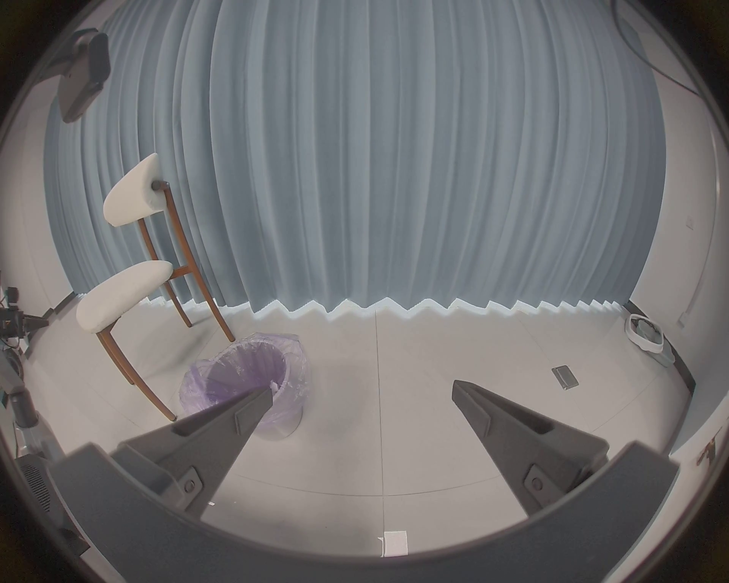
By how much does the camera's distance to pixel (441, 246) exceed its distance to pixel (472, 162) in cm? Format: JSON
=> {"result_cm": 22.5}
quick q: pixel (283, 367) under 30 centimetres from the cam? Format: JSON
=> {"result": false}
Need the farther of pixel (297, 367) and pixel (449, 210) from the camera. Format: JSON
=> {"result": "pixel (449, 210)"}
